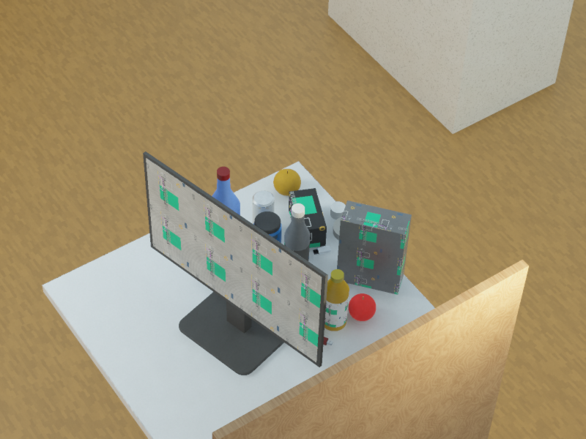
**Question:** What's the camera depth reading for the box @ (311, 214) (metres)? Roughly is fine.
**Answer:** approximately 3.4 meters

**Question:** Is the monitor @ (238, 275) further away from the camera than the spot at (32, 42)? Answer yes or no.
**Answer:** no

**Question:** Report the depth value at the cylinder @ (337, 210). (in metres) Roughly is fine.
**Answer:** approximately 3.5 meters

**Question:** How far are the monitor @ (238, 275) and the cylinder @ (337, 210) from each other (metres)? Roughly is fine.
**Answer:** approximately 0.5 meters

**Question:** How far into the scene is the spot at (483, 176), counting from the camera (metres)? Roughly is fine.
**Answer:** approximately 4.8 meters

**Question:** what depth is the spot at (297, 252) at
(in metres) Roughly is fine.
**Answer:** approximately 3.3 meters

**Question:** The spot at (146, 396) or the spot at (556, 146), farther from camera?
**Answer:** the spot at (556, 146)

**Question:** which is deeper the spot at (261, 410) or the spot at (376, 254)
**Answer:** the spot at (376, 254)

